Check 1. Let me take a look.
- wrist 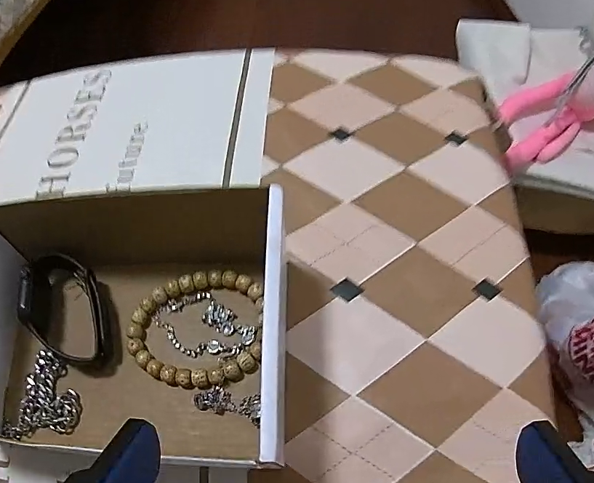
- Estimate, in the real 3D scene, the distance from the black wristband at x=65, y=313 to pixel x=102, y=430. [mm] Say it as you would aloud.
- Seventy-seven millimetres
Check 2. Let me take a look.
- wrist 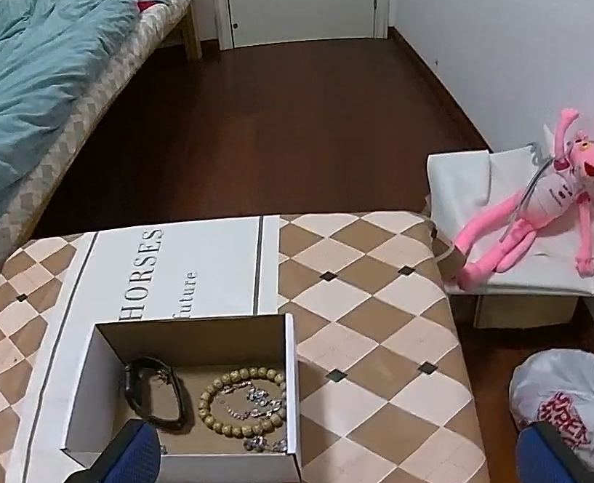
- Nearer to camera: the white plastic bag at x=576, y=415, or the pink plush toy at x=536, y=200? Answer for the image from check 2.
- The white plastic bag
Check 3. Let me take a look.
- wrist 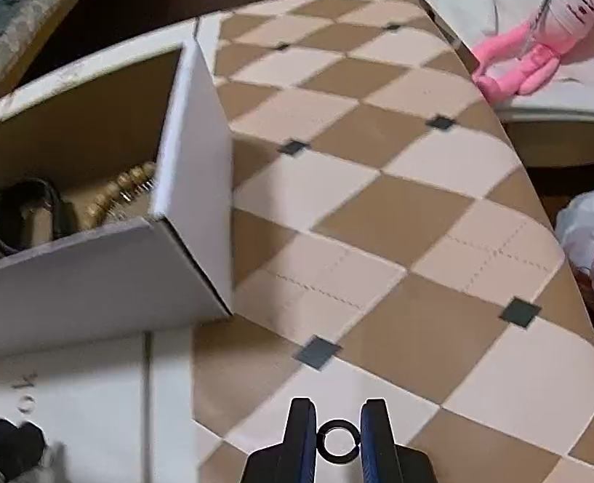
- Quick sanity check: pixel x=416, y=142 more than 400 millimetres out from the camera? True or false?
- False
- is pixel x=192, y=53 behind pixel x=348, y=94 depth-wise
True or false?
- False
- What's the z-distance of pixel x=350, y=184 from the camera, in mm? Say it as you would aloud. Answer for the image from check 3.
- Two hundred twenty-three millimetres
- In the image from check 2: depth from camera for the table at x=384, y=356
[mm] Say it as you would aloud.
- Four hundred millimetres
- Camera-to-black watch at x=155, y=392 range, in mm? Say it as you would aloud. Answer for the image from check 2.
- Three hundred eighty-eight millimetres
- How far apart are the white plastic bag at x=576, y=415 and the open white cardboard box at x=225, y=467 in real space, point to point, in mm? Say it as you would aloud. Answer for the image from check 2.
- Five hundred seventy-five millimetres
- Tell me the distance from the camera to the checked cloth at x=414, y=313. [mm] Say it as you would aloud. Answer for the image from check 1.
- Two hundred forty-four millimetres
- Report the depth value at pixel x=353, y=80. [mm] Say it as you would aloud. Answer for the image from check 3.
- Two hundred seventy-seven millimetres
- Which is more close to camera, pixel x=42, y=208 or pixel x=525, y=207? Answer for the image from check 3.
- Pixel x=525, y=207
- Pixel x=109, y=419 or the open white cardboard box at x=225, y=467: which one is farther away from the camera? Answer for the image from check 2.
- Pixel x=109, y=419
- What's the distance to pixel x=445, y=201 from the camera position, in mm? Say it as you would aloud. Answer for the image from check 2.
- Nine hundred sixty-two millimetres
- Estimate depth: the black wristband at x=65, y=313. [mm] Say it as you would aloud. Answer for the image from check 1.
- Two hundred forty-nine millimetres
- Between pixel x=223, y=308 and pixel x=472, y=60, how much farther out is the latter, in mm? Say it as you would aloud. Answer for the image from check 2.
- Eight hundred eighty-four millimetres
